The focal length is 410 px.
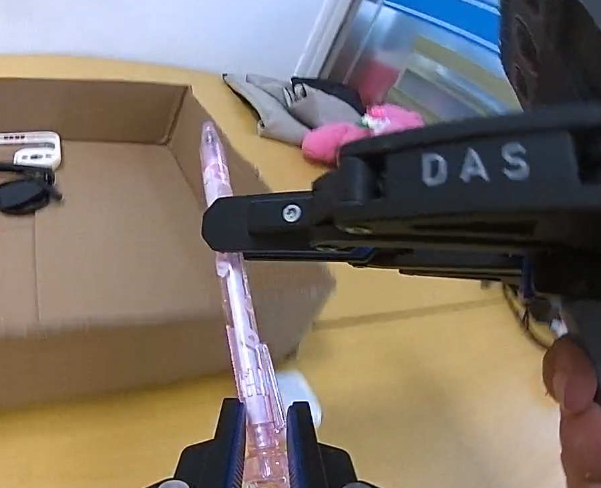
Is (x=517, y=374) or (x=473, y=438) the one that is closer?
(x=473, y=438)

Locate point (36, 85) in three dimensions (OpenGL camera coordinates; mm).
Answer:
(-272, 180, -345)

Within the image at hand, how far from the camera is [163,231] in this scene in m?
0.346

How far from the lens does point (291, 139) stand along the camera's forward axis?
0.662m

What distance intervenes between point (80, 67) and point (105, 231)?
54.4 cm

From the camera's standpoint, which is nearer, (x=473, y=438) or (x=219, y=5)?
(x=473, y=438)

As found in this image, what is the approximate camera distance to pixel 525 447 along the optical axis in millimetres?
322

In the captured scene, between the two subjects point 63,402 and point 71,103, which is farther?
point 71,103

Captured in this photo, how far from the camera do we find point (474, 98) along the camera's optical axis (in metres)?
0.763

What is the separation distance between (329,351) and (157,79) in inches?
25.58

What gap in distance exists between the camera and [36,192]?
0.985 feet

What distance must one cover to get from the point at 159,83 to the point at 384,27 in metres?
0.743

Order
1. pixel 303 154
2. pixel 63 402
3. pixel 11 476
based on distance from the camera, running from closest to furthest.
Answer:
pixel 11 476
pixel 63 402
pixel 303 154

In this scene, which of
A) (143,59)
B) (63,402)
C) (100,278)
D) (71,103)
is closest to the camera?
(63,402)

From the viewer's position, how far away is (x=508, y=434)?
0.328m

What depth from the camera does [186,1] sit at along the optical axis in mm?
758

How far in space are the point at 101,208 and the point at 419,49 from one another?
0.823 m

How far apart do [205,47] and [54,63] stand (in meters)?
0.346

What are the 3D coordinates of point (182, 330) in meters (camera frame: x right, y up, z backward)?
(-0.059, -0.043, -0.196)

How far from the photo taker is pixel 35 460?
159 millimetres

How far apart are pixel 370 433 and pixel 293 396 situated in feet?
0.238

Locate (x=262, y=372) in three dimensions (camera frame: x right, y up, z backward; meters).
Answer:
(-0.012, -0.040, -0.122)

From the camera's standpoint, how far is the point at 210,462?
0.082m
